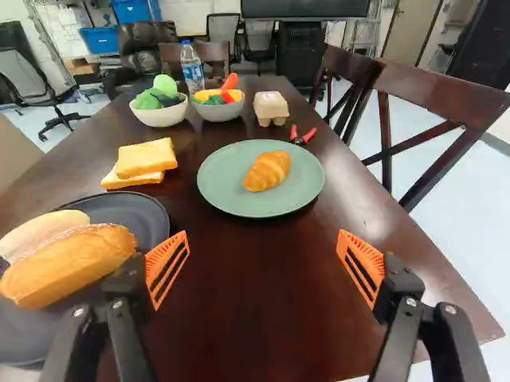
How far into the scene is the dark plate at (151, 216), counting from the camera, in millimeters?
314 mm
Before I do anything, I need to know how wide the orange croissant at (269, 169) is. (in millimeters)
66 mm
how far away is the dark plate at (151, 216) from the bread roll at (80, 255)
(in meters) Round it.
0.11 m
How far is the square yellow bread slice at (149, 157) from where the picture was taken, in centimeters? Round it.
39 cm
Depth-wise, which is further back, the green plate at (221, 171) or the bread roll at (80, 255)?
The green plate
